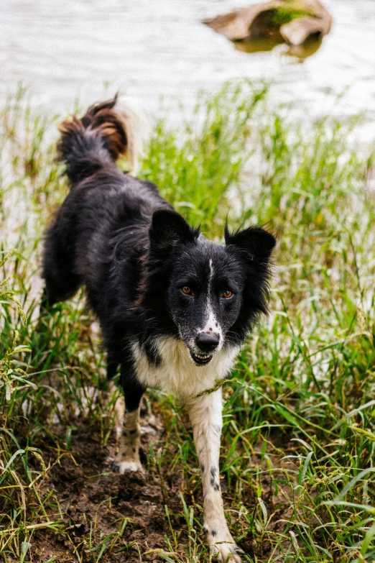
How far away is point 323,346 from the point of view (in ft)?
13.7

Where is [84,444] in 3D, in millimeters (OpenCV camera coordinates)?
(-595, 938, 3834)

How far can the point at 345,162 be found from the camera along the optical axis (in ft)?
22.8

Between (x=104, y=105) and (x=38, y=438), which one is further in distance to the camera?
(x=104, y=105)

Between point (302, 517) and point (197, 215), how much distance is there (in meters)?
2.88

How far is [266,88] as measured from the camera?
666 centimetres

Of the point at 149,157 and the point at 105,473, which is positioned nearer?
the point at 105,473

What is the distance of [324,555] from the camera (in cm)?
282

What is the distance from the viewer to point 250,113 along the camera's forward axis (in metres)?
6.78

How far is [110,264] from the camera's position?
3754mm

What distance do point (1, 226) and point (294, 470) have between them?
320cm

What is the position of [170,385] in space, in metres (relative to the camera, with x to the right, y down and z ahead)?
(-0.09, 0.55, 3.51)

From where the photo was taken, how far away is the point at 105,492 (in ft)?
11.4

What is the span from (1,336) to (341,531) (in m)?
2.14

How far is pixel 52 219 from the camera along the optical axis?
4707 millimetres

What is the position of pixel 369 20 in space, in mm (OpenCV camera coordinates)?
(3668, -5252, 13367)

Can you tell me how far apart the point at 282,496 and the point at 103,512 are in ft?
3.13

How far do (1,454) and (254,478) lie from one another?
54.3 inches

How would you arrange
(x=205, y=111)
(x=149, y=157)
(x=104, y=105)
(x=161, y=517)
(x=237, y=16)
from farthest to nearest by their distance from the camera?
(x=237, y=16) → (x=205, y=111) → (x=149, y=157) → (x=104, y=105) → (x=161, y=517)

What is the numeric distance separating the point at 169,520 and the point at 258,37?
415 inches

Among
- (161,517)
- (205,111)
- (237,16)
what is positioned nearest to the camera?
(161,517)

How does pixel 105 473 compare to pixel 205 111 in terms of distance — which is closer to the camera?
pixel 105 473

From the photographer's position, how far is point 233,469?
3.57 metres
